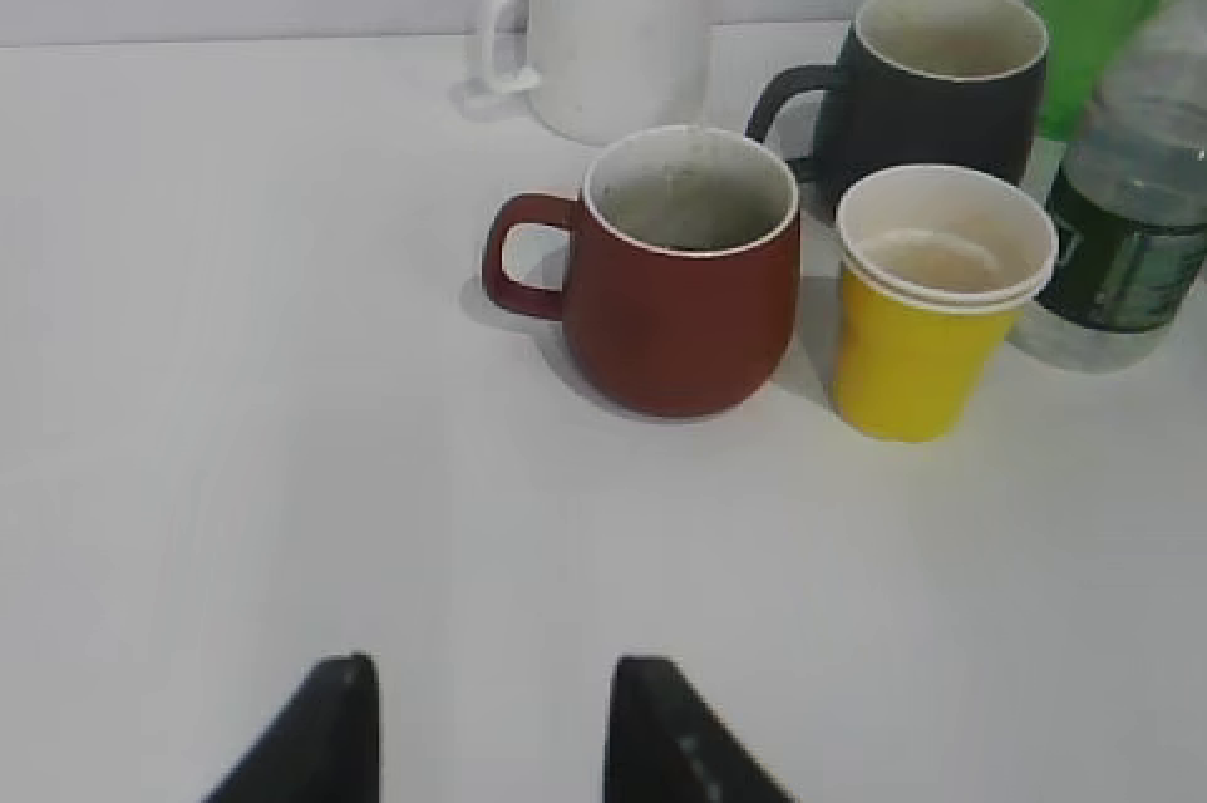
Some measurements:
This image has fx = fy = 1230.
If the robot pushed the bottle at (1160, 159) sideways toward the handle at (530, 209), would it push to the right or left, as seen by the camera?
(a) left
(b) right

a

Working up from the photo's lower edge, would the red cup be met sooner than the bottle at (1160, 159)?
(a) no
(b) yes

b

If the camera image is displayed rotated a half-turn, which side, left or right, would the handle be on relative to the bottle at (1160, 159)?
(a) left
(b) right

b

